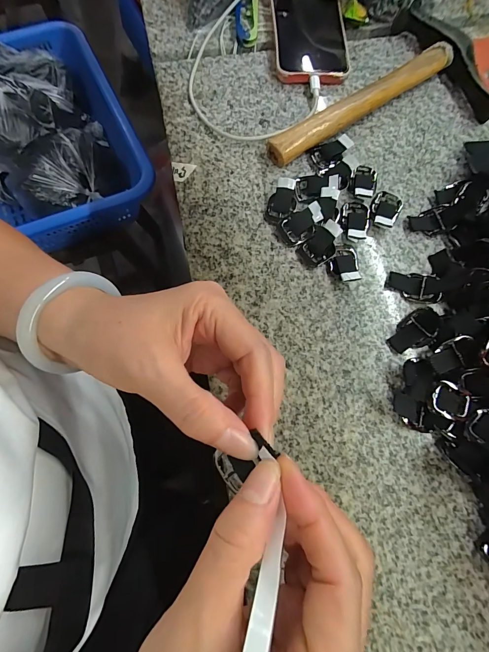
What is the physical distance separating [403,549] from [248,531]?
0.550 ft

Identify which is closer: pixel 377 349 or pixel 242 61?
pixel 377 349

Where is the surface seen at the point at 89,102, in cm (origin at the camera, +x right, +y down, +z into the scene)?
(-29.8, -43.2, 62.4)

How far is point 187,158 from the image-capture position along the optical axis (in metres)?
0.303

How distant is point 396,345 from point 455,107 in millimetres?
265

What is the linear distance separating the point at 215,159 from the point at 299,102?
110 millimetres

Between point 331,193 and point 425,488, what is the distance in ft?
0.802

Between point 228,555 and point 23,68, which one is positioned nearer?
point 228,555

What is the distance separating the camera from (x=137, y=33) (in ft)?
3.634

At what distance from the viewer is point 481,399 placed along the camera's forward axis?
23.6cm

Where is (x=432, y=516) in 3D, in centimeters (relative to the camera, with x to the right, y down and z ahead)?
(13.4, 13.5, 23.0)

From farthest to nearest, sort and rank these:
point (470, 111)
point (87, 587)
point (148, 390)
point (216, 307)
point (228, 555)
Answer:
point (470, 111), point (87, 587), point (216, 307), point (148, 390), point (228, 555)

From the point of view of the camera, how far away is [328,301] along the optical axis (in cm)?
27.0

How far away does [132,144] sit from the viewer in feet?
1.888

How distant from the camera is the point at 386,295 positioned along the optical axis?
0.273 m

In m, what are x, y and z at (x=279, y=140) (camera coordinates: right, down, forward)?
(0.031, -0.165, 0.288)

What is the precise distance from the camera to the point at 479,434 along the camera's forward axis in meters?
0.229

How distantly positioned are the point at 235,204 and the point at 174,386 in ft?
0.666

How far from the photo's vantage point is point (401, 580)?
0.719 feet

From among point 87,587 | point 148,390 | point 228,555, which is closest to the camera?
point 228,555

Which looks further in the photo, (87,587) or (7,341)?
(7,341)

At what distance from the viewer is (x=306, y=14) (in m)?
0.366

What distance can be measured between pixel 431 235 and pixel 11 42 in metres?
0.833
